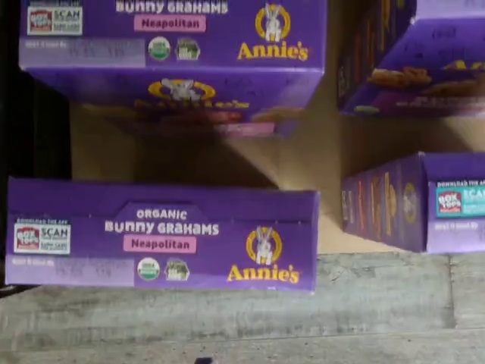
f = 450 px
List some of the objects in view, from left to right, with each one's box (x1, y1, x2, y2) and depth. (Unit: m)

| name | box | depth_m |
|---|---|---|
| purple cracker box | [5, 179, 319, 291] | 0.199 |
| purple cracker box | [20, 0, 327, 136] | 0.204 |
| purple cracker box | [338, 0, 485, 117] | 0.255 |
| purple cracker box | [342, 152, 485, 253] | 0.198 |

